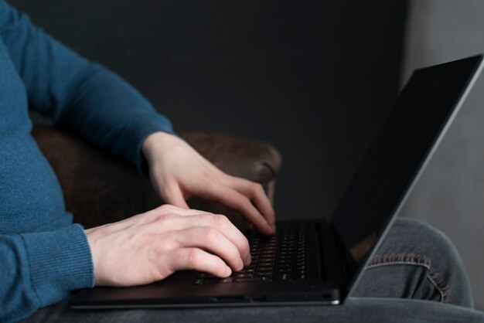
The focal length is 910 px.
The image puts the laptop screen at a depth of 80.7 cm.
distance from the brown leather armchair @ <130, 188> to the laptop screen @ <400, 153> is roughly 39.1 cm
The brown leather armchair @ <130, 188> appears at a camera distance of 108.2 cm.
